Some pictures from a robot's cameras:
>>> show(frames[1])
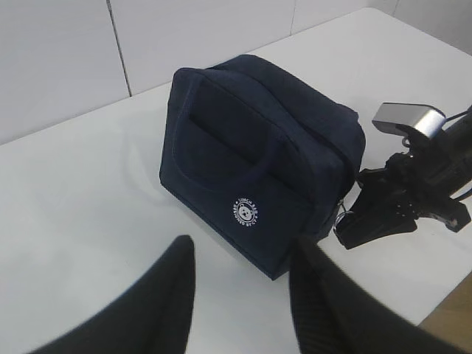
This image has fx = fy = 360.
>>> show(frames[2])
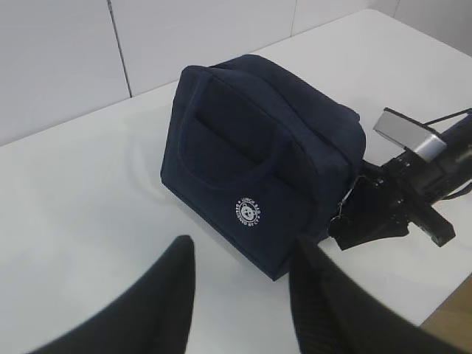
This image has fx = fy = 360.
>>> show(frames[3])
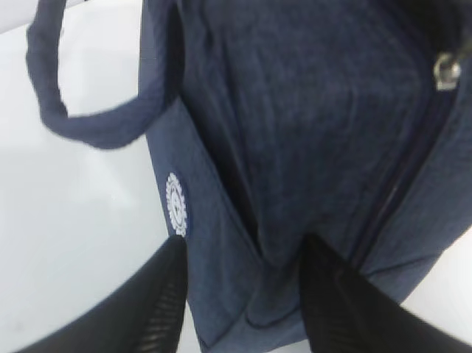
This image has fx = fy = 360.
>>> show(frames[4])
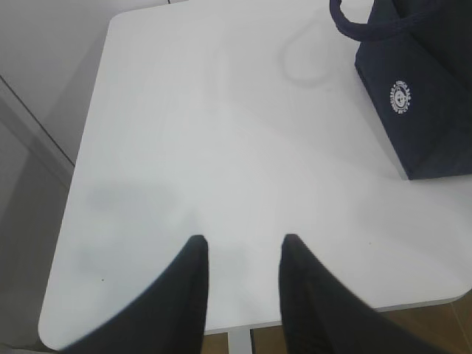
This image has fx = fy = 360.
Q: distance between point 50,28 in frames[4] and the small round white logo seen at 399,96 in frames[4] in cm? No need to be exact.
That's roughly 61 cm.
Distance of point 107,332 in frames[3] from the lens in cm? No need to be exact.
Roughly 7 cm.
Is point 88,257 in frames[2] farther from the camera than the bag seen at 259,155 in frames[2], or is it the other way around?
Probably point 88,257 in frames[2].
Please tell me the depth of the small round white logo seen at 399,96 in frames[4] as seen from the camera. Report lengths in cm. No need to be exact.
Close to 39 cm.
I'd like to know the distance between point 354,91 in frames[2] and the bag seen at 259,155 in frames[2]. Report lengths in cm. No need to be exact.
The distance is about 42 cm.
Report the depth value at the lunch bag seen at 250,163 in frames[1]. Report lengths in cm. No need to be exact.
Close to 39 cm.
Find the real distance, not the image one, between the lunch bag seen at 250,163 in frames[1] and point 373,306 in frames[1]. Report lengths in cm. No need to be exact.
Just about 31 cm.
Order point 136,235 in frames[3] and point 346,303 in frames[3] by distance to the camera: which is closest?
point 346,303 in frames[3]
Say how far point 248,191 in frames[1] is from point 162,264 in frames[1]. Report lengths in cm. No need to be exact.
The distance is about 31 cm.
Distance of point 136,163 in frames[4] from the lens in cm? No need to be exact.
Close to 47 cm.
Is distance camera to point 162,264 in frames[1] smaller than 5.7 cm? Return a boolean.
False
